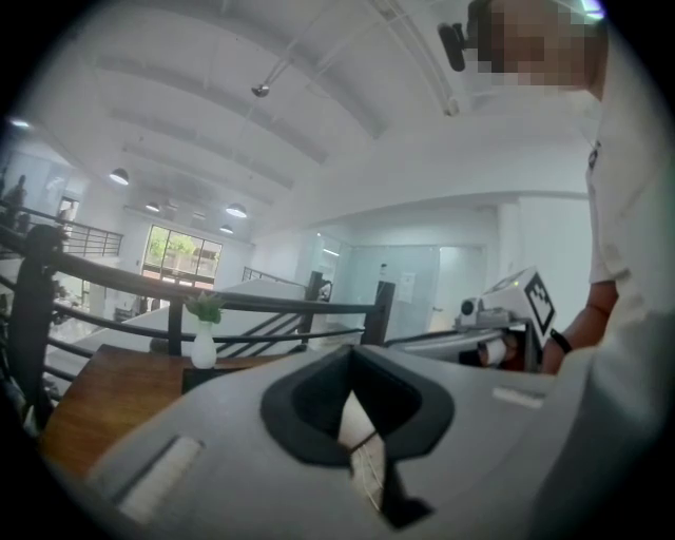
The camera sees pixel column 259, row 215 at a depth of 5.7 metres.
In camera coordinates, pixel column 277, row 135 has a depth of 2.4 metres.
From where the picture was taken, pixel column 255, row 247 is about 5.9 metres away.
